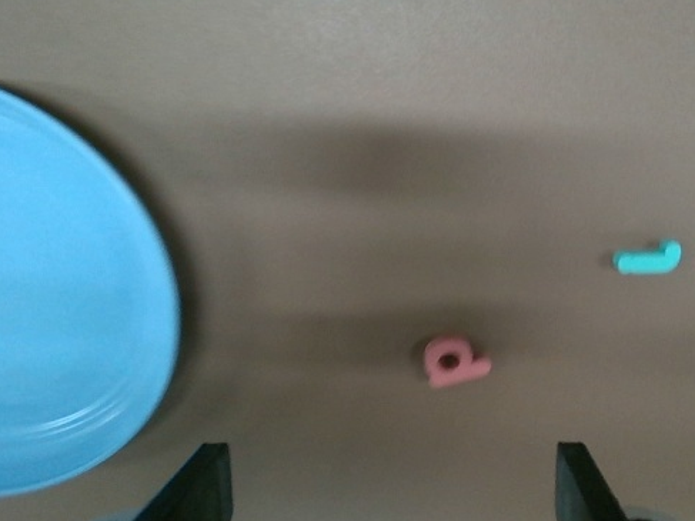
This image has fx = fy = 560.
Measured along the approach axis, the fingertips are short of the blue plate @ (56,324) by ten centimetres.
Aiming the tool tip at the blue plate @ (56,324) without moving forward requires seventeen centimetres to the left and two centimetres up.
